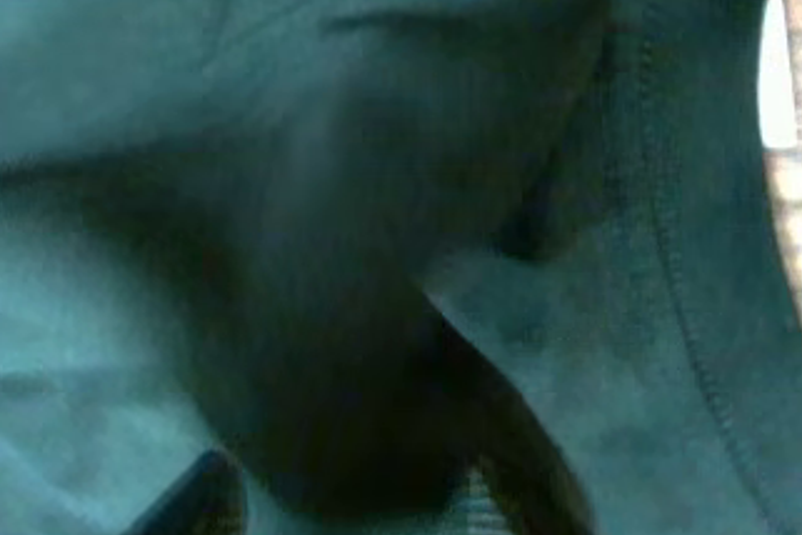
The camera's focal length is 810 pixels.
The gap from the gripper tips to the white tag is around 9.9 centimeters.
